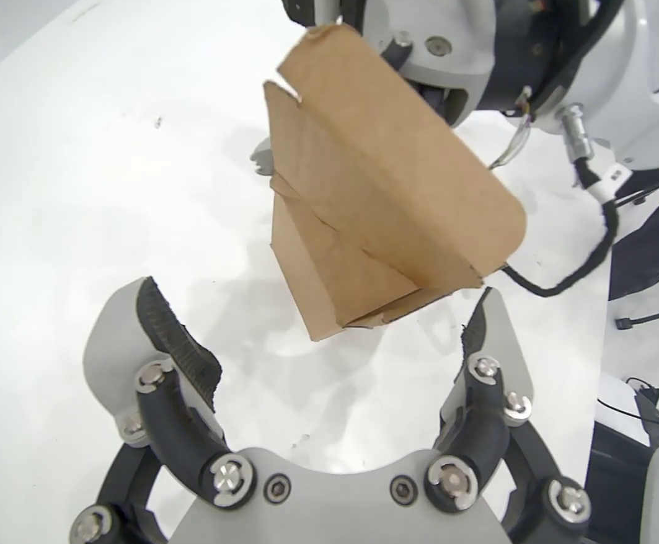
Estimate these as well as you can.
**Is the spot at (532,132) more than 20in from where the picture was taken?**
no

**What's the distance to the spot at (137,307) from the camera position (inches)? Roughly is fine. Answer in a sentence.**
From where the picture was taken, the spot at (137,307) is about 3in away.

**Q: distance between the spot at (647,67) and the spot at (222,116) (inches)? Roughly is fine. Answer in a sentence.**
The estimated distance from the spot at (222,116) to the spot at (647,67) is 11in.

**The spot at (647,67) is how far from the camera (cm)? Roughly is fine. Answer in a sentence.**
Relative to the camera, the spot at (647,67) sits at a depth of 12cm.

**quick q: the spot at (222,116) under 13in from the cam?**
yes

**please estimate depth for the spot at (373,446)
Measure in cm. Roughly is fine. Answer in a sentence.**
The spot at (373,446) has a depth from the camera of 20cm.

